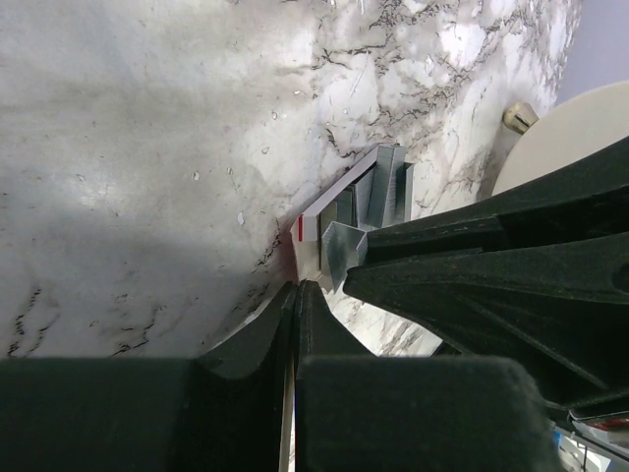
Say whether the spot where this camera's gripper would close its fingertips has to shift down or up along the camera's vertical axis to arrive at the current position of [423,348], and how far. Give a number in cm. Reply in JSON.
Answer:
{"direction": "down", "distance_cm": 8.6}

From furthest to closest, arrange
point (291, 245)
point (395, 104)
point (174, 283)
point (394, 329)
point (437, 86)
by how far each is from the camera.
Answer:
point (394, 329) → point (437, 86) → point (395, 104) → point (291, 245) → point (174, 283)

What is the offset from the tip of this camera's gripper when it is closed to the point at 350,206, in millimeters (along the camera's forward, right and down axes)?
(8, 20, -32)

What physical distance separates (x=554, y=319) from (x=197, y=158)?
0.110 meters

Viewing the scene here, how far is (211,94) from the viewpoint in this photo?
0.342ft

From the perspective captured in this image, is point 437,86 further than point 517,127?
No

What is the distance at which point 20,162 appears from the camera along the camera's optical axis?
0.075 m

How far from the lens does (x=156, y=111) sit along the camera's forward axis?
0.093 meters

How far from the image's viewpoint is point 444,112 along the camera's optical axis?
0.784 ft

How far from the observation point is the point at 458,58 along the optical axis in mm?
232

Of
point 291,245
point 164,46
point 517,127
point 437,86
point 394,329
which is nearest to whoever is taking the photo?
point 164,46

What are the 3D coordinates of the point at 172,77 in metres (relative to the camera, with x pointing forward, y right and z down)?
(0.094, -0.036, -0.040)

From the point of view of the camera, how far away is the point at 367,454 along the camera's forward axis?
2.9cm

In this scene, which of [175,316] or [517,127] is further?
[517,127]

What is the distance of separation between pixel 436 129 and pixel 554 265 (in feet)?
0.545

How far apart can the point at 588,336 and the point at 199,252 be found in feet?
0.378

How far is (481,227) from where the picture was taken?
109mm

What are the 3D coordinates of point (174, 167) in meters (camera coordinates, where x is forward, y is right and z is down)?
(0.102, -0.038, -0.019)

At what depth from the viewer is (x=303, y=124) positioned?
0.451ft

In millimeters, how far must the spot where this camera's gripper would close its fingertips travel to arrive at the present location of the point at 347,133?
68

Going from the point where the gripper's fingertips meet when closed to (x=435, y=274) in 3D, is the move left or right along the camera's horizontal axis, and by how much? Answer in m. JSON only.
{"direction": "right", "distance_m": 0.041}

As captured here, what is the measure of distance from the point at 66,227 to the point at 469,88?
0.258 metres

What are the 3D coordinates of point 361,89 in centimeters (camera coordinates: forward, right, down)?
(16.0, 1.8, -6.3)

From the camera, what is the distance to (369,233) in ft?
0.428

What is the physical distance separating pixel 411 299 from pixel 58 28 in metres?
0.112

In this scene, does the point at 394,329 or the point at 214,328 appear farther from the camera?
the point at 394,329
